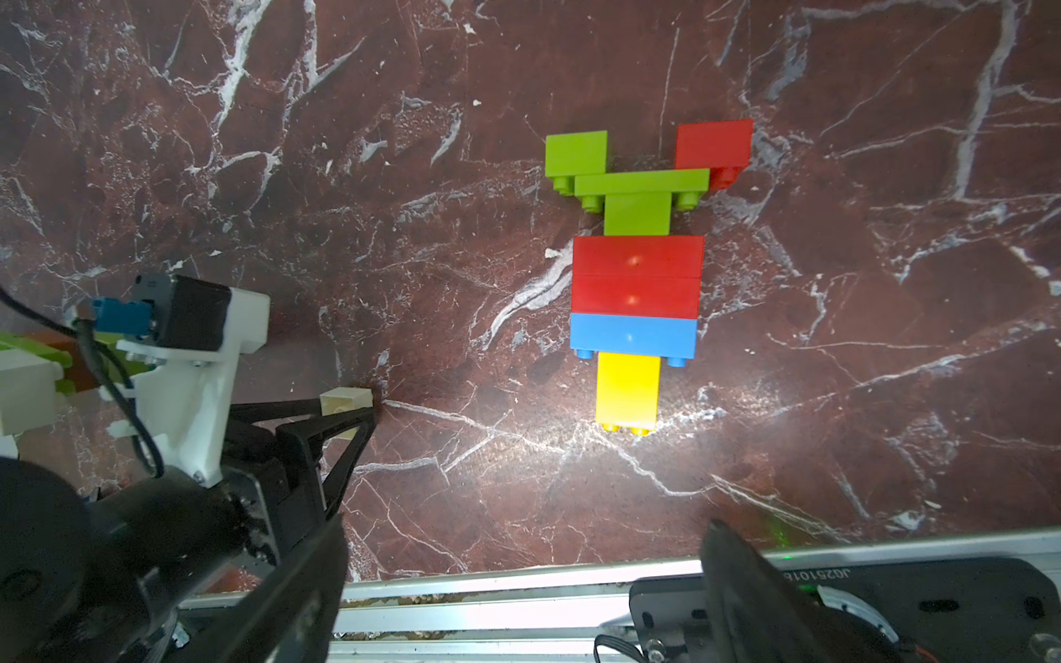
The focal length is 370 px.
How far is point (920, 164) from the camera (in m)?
0.177
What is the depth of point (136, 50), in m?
0.322
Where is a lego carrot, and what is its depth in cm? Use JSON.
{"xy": [634, 288], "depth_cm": 19.3}
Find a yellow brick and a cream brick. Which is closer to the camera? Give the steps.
Yellow brick: at (628, 391), depth: about 20.2 cm
Cream brick: at (343, 400), depth: about 28.0 cm
Depths: 20.2 < 28.0
Closer: yellow brick
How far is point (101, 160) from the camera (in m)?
0.356
